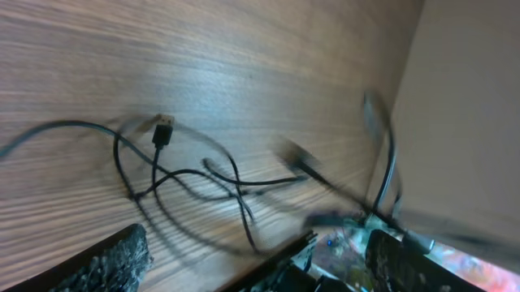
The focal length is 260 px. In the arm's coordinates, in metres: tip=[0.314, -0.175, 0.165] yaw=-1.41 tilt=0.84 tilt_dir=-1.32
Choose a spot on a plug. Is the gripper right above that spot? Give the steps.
Plug: at (161, 138)
Going straight down, the gripper lands at: (90, 129)
Gap right in the picture ≈ 0.058 m
Gap up in the picture ≈ -0.023 m
Picture right, in the arm's axes = (cos(yaw), sin(yaw)) = (cos(-1.41), sin(-1.41)) = (0.160, -0.987)
Picture up, in the arm's axes = (-sin(yaw), cos(yaw)) = (0.987, 0.160)
Move = gap right · picture right + gap up · picture up = 0.058 · (0.160, -0.987) + (-0.023) · (0.987, 0.160) = (-0.013, -0.061) m
Goal = tip + move = (0.314, -0.175) + (-0.013, -0.061) = (0.301, -0.236) m
Length of the move = √((-0.013)² + (-0.061)²) = 0.062 m
Lined up (within 0.02 m)? 0.062 ≥ 0.02, so no
